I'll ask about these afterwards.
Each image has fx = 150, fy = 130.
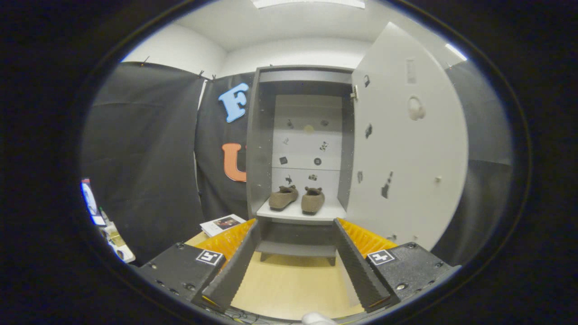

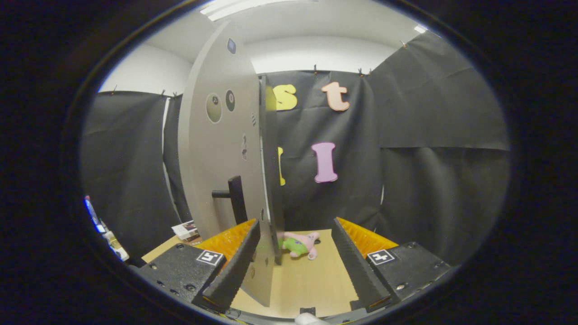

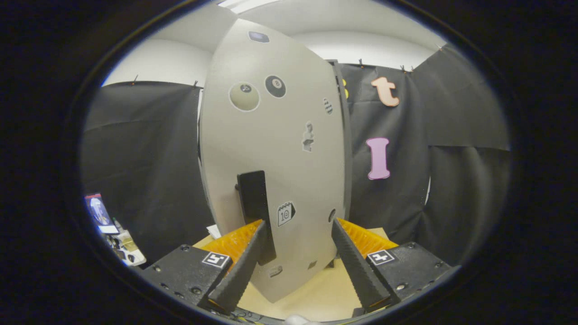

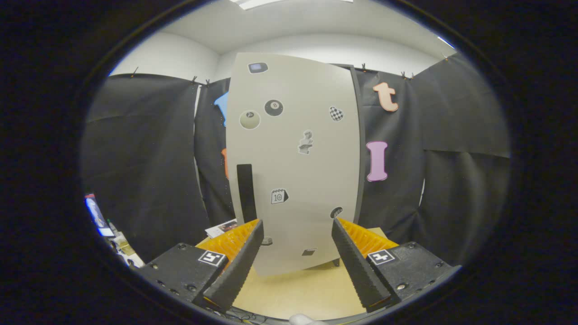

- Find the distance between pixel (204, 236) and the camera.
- 96.0 centimeters
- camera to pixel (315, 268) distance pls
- 52.2 centimeters
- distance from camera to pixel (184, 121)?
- 86.5 centimeters
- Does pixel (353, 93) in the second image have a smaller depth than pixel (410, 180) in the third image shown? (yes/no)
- No
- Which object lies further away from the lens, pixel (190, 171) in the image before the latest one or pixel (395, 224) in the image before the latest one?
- Pixel (190, 171) in the image before the latest one
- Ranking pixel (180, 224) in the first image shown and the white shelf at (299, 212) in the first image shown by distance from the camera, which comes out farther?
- Pixel (180, 224) in the first image shown
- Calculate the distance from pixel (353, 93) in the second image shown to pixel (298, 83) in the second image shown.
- 42.4 centimeters
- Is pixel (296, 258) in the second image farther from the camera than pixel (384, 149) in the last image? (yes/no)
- No
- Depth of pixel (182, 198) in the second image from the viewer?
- 100.6 centimeters
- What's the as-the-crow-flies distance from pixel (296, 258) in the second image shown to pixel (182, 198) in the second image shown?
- 111.7 centimeters
